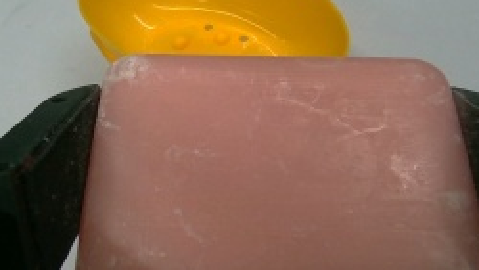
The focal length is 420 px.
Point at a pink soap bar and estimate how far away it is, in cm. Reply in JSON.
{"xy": [280, 198], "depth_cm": 7.4}
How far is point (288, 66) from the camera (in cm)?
8.6
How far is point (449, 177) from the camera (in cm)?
7.7
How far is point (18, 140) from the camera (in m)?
0.071
